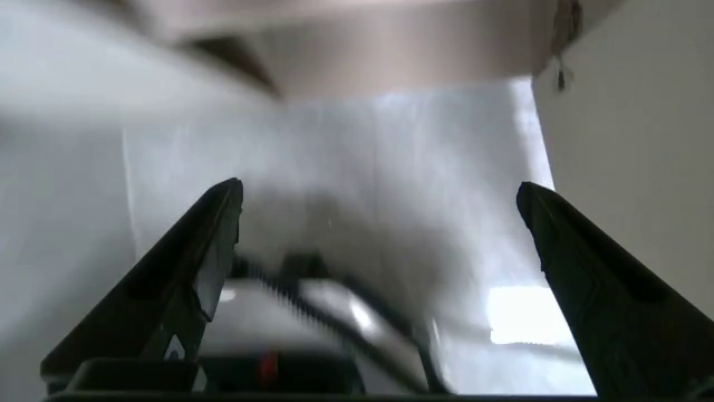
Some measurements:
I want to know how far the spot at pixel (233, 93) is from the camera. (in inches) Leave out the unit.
20.0
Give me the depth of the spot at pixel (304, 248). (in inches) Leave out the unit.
30.0
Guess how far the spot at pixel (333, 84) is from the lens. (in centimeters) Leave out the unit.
56.7
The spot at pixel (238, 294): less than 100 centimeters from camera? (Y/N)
Y
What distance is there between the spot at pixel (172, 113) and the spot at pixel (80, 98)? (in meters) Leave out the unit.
0.143
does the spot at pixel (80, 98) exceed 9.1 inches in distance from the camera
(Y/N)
Y
